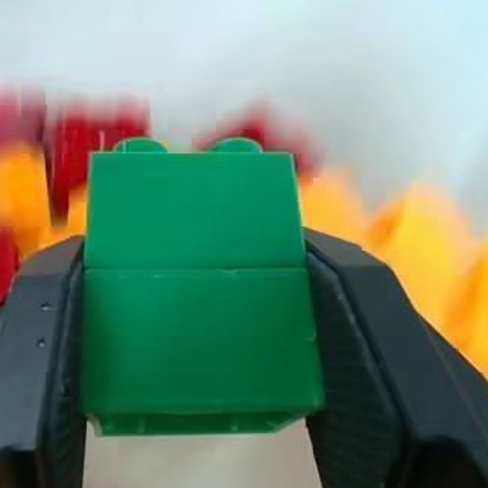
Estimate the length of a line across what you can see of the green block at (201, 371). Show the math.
True size ≈ 2.3 cm
Endpoints: (201, 272), (202, 433)
Size in pixels = √((202 − 201)² + (433 − 272)²) = 161 px
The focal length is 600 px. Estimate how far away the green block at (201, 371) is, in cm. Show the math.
Depth = focal length × true size / size in pixels = 600 × 2.3 / 161 = 8.6 cm
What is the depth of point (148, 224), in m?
0.088
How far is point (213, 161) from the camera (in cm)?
9.4
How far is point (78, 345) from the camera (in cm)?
7.6
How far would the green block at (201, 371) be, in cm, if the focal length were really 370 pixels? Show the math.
Depth = focal length × true size / size in pixels = 370 × 2.3 / 161 = 5.3 cm
